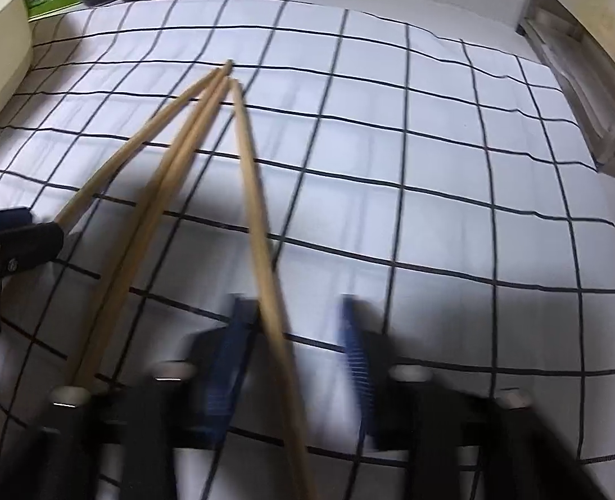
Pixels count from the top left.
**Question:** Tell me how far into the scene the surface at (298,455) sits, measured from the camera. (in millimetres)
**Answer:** 103 mm

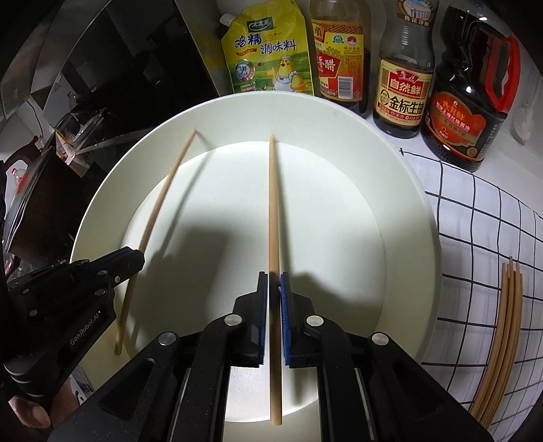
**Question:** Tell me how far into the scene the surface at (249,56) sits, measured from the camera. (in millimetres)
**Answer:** 215 mm

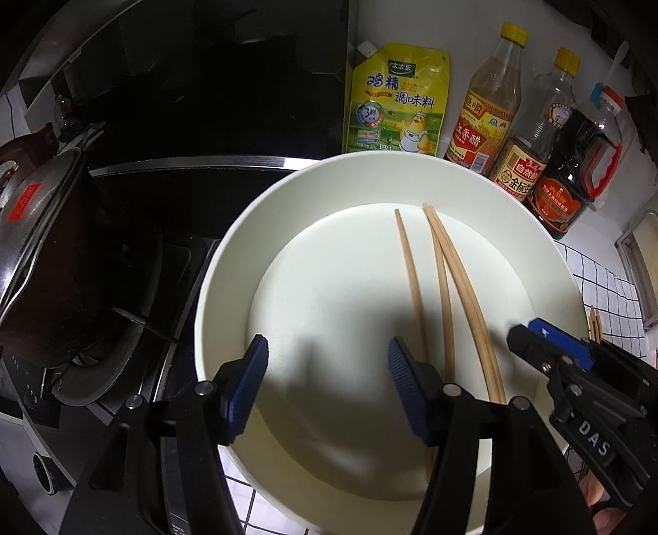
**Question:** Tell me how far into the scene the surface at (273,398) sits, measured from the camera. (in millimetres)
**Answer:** 154 mm

